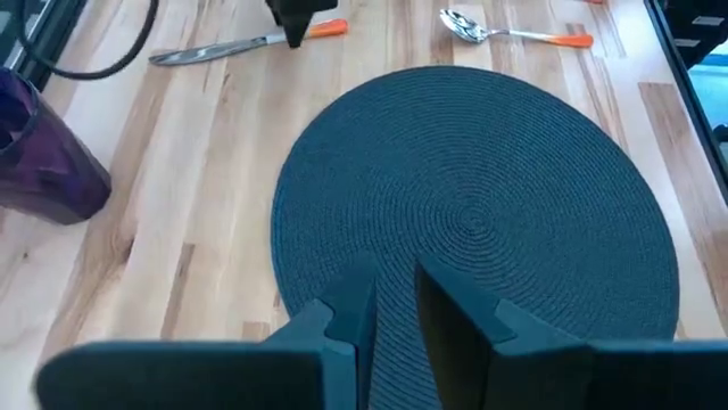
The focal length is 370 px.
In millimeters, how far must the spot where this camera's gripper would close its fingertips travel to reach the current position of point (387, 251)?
229

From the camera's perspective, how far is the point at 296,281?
0.32 meters

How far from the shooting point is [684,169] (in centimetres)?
39.2

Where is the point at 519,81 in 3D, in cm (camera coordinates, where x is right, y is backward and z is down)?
(17.8, -42.7, -14.8)

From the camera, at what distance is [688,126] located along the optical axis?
0.41 meters

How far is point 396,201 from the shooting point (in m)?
0.36

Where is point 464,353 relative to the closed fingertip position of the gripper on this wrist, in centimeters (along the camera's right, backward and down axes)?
(0.8, 4.2, 0.8)

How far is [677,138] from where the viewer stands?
1.337ft

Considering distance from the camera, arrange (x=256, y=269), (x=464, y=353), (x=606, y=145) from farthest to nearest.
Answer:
(x=606, y=145) > (x=256, y=269) > (x=464, y=353)

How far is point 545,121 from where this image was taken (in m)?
0.41

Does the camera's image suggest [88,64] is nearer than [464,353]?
No

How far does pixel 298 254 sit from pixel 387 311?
9.3cm

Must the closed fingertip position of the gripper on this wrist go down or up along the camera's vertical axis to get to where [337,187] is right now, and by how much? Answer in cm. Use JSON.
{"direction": "up", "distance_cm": 4.0}

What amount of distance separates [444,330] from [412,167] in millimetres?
305

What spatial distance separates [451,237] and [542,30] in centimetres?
31.8

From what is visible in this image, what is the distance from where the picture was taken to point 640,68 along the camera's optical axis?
0.45m

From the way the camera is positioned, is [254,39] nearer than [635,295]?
No

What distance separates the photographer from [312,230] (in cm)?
34.2

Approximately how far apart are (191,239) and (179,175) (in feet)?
0.23

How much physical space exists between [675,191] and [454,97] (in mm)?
250

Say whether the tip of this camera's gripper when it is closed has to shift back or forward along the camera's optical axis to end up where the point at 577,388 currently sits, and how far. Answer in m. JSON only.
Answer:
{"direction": "back", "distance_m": 0.071}

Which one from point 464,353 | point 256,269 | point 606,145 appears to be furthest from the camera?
point 606,145

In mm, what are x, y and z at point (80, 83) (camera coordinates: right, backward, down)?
(-314, -398, -136)

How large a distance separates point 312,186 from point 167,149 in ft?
0.50

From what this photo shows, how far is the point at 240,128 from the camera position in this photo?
0.39 meters

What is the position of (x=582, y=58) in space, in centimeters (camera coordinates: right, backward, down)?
(26.7, -45.0, -18.5)

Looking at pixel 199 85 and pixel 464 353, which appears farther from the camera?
pixel 199 85
